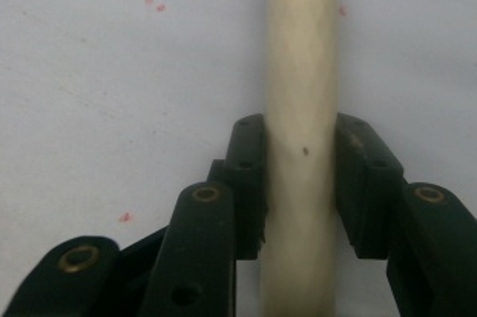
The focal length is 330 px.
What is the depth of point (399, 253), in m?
0.071
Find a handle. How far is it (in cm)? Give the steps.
Position in the image: (299, 65)
Opposite edges: (267, 132), (333, 133)
Apparent size = √((333 - 267)² + (133 - 132)²) = 66 px
Real size ≈ 1.7 cm
Distance = focal length × real size / apparent size = 330 × 1.7 / 66 = 8.5 cm
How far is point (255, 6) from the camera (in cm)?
12.9
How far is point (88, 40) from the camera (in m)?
0.127
